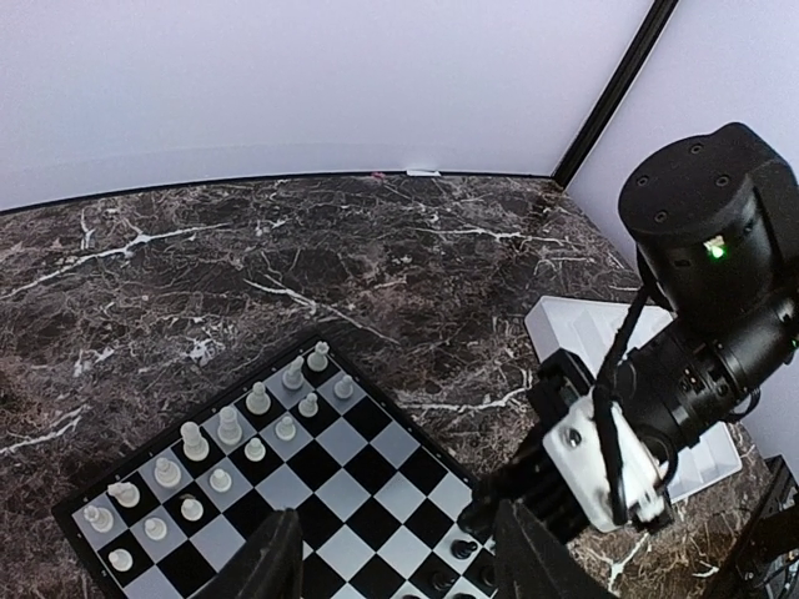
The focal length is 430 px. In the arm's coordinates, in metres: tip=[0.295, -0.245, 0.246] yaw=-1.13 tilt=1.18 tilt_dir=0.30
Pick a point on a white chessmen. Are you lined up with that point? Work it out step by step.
White chessmen: pixel (256, 402)
Where the gripper would land if lowered straight down: (296, 586)
Error right in the image ≈ -0.046 m
Error up in the image ≈ 0.134 m
Image right, in the arm's axes = (cos(yaw), sin(yaw)) = (cos(-1.13), sin(-1.13)) = (0.427, -0.904)
Image up, in the arm's axes = (-sin(yaw), cos(yaw)) = (0.904, 0.427)
Move = error right × image right + error up × image up = -0.046 × (0.427, -0.904) + 0.134 × (0.904, 0.427) = (0.101, 0.099) m
Target = tip + move = (0.295, -0.245) + (0.101, 0.099) = (0.396, -0.146) m
Distance to move = √(0.101² + 0.099²) = 0.141 m
Lined up (within 0.02 m)? 0.141 ≥ 0.02, so no
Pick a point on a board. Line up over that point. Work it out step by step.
Board: pixel (378, 496)
Where the gripper would land if lowered straight down: (296, 586)
Error right in the image ≈ 0.056 m
Error up in the image ≈ 0.075 m
Image right, in the arm's axes = (cos(yaw), sin(yaw)) = (cos(-1.13), sin(-1.13)) = (0.427, -0.904)
Image up, in the arm's axes = (-sin(yaw), cos(yaw)) = (0.904, 0.427)
Move = error right × image right + error up × image up = 0.056 × (0.427, -0.904) + 0.075 × (0.904, 0.427) = (0.092, -0.019) m
Target = tip + move = (0.295, -0.245) + (0.092, -0.019) = (0.387, -0.264) m
Distance to move = √(0.092² + (-0.019)²) = 0.094 m
Lined up before the move (within 0.02 m)? 0.094 ≥ 0.02, so no
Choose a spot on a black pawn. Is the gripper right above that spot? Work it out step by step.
Black pawn: pixel (462, 549)
Where the gripper would land if lowered straight down: (296, 586)
Error right in the image ≈ 0.121 m
Error up in the image ≈ 0.030 m
Image right, in the arm's axes = (cos(yaw), sin(yaw)) = (cos(-1.13), sin(-1.13)) = (0.427, -0.904)
Image up, in the arm's axes = (-sin(yaw), cos(yaw)) = (0.904, 0.427)
Move = error right × image right + error up × image up = 0.121 × (0.427, -0.904) + 0.030 × (0.904, 0.427) = (0.079, -0.097) m
Target = tip + move = (0.295, -0.245) + (0.079, -0.097) = (0.374, -0.342) m
Distance to move = √(0.079² + (-0.097)²) = 0.125 m
Lined up (within 0.02 m)? 0.125 ≥ 0.02, so no
